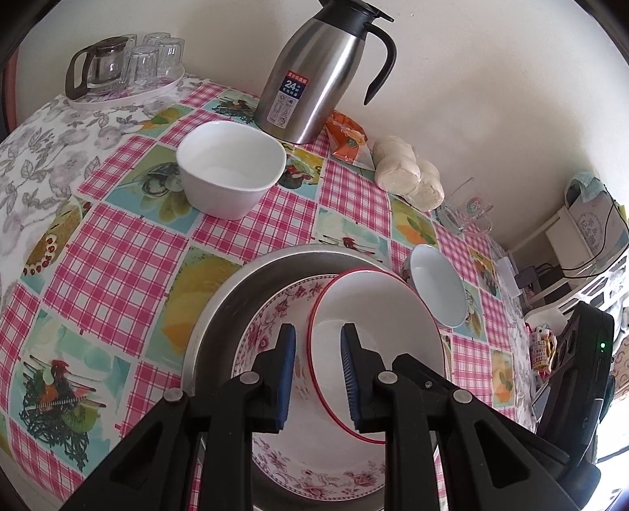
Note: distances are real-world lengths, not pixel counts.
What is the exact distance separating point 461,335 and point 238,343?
342mm

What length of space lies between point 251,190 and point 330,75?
0.794 feet

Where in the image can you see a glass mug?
(468, 207)

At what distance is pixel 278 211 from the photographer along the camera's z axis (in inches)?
11.58

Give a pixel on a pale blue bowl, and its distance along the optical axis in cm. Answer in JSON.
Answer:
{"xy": [437, 288], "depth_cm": 30.8}

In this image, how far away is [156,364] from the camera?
15.4 centimetres

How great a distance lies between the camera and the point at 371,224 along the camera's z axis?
359 mm

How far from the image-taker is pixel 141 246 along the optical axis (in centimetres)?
19.4

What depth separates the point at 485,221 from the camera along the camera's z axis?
16.60 inches

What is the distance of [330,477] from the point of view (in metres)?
0.127

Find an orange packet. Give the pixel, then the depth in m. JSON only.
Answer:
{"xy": [346, 138], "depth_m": 0.395}

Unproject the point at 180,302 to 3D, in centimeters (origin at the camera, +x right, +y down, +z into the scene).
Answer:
(-11.5, 3.9, 18.9)

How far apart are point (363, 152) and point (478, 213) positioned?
10.72 inches

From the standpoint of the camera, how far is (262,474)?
3.98 inches

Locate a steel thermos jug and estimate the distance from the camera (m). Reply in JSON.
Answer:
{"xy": [317, 70], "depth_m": 0.288}

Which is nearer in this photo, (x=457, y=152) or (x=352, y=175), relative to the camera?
(x=352, y=175)

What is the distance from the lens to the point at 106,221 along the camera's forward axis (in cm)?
18.6

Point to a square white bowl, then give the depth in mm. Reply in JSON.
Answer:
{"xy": [231, 167], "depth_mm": 288}

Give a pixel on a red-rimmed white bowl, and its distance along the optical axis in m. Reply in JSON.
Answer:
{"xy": [374, 337], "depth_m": 0.192}

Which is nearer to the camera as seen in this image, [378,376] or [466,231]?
[378,376]

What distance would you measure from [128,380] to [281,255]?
162 mm

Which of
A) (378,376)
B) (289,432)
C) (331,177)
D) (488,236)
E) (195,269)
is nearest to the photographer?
(378,376)

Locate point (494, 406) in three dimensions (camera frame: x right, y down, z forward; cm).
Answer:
(30.8, 25.3, 28.2)
